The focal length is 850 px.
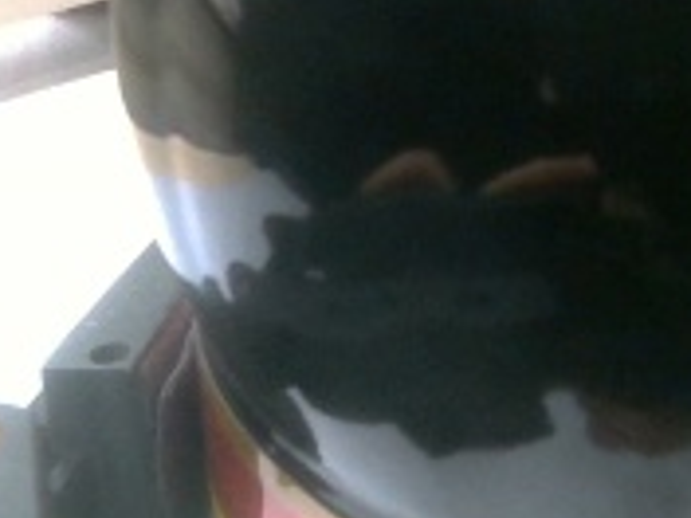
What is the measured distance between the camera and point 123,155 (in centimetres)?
32.9

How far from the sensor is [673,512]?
6.0 cm

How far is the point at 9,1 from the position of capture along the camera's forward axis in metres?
1.473

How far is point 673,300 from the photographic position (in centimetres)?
5.0

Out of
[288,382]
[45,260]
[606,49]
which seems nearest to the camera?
[606,49]

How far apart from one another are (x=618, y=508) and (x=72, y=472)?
1.83 inches

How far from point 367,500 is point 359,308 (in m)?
0.020

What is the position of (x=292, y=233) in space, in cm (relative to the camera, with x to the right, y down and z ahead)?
(-0.3, -0.2, 5.8)

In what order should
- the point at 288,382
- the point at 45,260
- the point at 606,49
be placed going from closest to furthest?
the point at 606,49
the point at 288,382
the point at 45,260

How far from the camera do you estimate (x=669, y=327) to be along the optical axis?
0.051 m

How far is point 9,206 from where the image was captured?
0.995 ft

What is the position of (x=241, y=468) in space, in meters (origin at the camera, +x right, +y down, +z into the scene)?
(-0.009, 0.019, 0.078)

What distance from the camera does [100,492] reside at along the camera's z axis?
0.258 ft

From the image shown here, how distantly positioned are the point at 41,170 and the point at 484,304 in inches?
12.74

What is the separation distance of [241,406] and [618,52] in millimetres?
44

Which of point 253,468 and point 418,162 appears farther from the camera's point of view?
point 253,468

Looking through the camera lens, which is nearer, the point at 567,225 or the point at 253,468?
the point at 567,225

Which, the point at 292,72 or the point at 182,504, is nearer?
the point at 292,72

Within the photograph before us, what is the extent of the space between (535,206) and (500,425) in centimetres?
1.7

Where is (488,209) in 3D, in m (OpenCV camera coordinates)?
(0.009, -0.003, 0.051)

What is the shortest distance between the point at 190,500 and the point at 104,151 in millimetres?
298

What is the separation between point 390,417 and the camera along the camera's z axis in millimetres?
62

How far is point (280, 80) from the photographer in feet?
0.174
